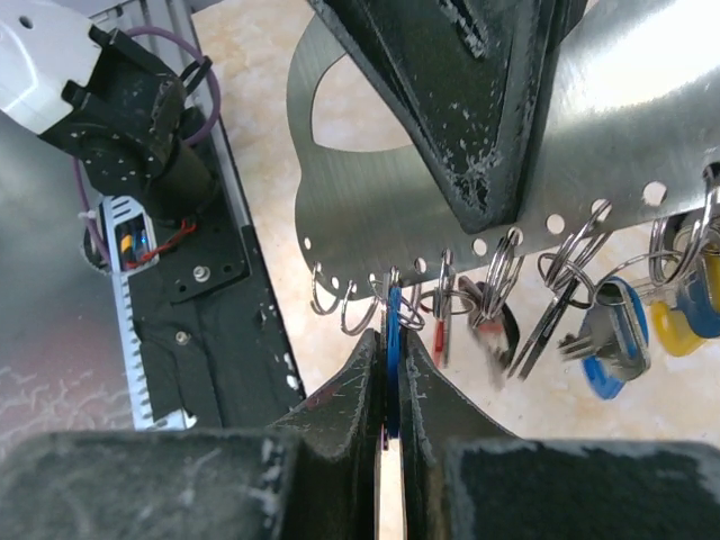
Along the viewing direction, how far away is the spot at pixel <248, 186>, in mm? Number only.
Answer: 453
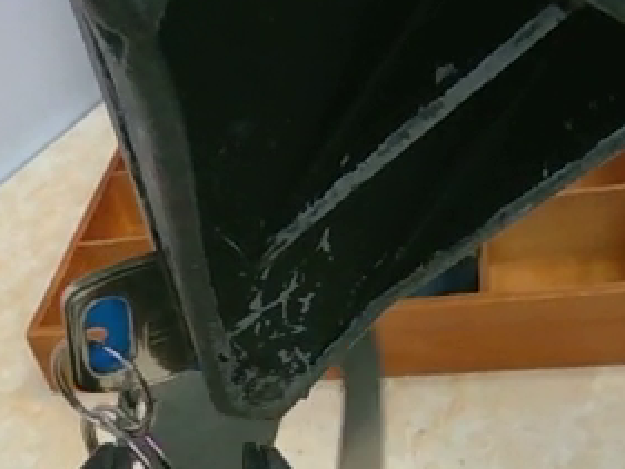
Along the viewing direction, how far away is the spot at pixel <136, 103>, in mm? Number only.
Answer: 92
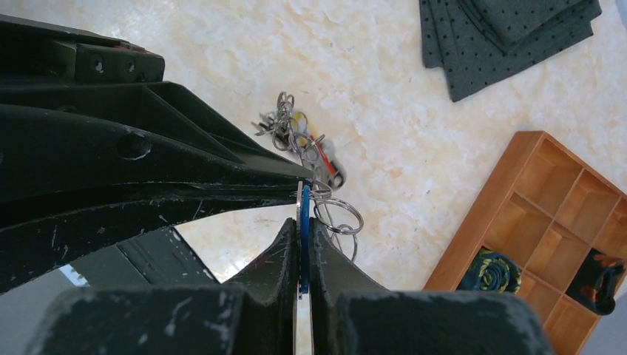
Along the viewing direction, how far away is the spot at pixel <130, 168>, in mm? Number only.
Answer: 94
